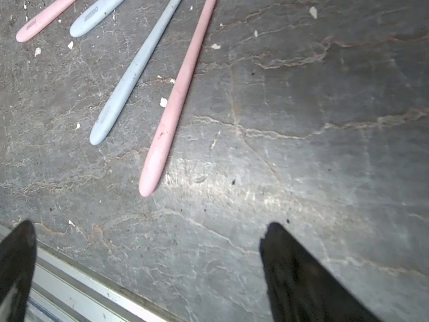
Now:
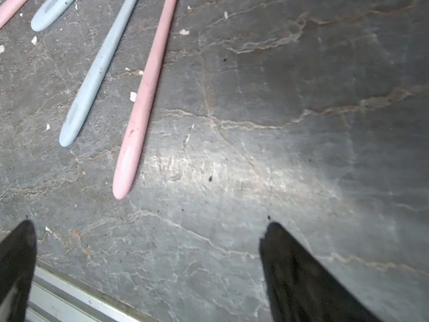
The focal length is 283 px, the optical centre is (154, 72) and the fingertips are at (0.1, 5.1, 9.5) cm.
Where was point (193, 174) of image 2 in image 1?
[216, 177]
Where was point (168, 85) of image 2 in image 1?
[198, 94]
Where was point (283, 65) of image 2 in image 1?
[307, 82]
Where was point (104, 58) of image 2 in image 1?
[138, 65]
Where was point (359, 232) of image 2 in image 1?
[373, 238]
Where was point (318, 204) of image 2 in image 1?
[335, 211]
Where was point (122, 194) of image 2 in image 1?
[148, 192]
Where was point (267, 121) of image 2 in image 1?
[290, 131]
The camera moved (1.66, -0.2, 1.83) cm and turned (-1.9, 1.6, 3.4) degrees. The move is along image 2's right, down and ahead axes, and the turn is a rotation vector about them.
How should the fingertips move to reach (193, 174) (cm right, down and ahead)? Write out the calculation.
Same point in image 1: (216, 177)
Lens distortion: small
Corrected for the turn = (216, 177) rotated by (1.9, -1.6, -3.4) degrees = (213, 162)
Disparity in x = 213 − 193 = 20 px
Pixels from centre = 213 − 154 = 59 px
Depth = (focal length × move right − pixels from centre × move ahead) / disparity = (283 × 1.66 − 59 × 1.83) / 20 = (469.78 − 107.97) / 20 = 361.81 / 20 = 18.1 cm
Right of the camera ≈ 2.5 cm
Down from the camera ≈ 6.1 cm
From the fingertips = (right, down, depth) − fingertips = (2.5, 6.1, 18.1) − (0.1, 5.1, 9.5) = (2.4, 1.0, 8.6) cm
Between the fingers? no
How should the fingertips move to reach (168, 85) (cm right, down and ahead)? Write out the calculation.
Same point in image 1: (198, 94)
Lens distortion: small
Corrected for the turn = (198, 94) rotated by (1.9, -1.6, -3.4) degrees = (191, 82)
Disparity in x = 191 − 168 = 23 px
Pixels from centre = 191 − 154 = 37 px
Depth = (focal length × move right − pixels from centre × move ahead) / disparity = (283 × 1.66 − 37 × 1.83) / 23 = (469.78 − 67.71) / 23 = 402.07 / 23 = 17.5 cm
Right of the camera = (x − centre x) × depth / focal length = (168 − 154) × 17.5 / 283 = 0.9 cm
Down from the camera = (y − centre y) × depth / focal length = (85 − 72) × 17.5 / 283 = 0.8 cm
From the fingertips = (right, down, depth) − fingertips = (0.9, 0.8, 17.5) − (0.1, 5.1, 9.5) = (0.8, -4.3, 8.0) cm
Between the fingers? no
